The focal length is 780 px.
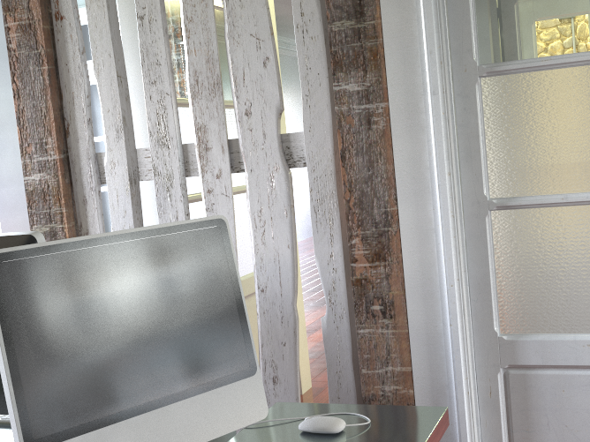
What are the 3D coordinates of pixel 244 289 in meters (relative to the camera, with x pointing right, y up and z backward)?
(-0.25, -0.34, -3.94)

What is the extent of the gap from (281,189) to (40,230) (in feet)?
3.28

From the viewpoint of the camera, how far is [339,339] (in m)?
2.64

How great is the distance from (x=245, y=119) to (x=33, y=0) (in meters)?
0.94

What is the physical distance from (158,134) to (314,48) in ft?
2.19

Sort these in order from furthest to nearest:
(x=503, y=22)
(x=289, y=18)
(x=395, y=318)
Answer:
(x=289, y=18) > (x=395, y=318) > (x=503, y=22)

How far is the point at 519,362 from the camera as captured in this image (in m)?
2.41

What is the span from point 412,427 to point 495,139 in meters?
1.07

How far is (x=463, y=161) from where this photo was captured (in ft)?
7.88

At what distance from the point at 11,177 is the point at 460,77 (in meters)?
5.06

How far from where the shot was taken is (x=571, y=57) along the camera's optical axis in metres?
2.24

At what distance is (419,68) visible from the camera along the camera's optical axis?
2.38 m

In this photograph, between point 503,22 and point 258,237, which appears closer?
point 503,22

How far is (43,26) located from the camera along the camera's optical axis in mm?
2919

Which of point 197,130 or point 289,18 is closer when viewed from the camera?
point 197,130

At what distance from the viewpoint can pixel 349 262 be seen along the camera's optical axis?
2605mm

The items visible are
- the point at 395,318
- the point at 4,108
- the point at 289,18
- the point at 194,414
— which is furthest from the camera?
the point at 289,18

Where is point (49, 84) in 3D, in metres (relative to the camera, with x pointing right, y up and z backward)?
(-0.90, 0.50, -2.93)

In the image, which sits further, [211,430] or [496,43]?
[496,43]

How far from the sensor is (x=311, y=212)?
263 cm

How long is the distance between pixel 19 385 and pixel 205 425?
14.1 inches

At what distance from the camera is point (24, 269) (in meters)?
1.32

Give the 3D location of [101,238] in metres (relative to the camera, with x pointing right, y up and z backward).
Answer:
(-0.34, -0.03, -1.42)
